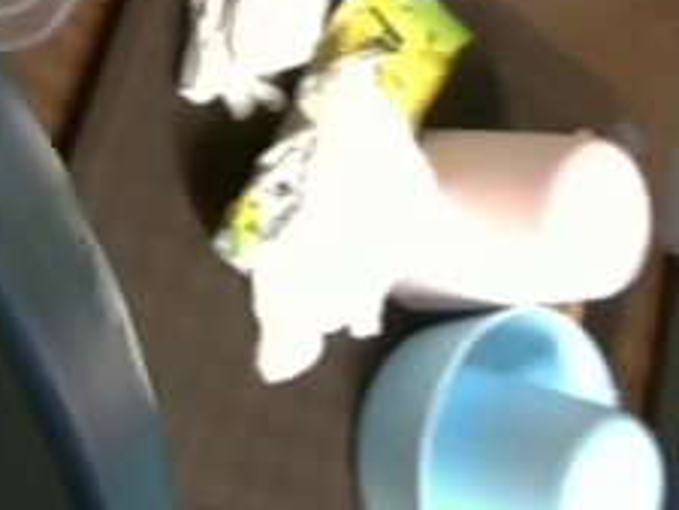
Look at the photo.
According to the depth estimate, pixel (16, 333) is 60 mm from the camera.
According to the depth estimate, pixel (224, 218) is 350 mm from the camera.
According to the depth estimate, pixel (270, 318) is 356 mm from the camera.
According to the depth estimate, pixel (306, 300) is 353 mm from the camera.
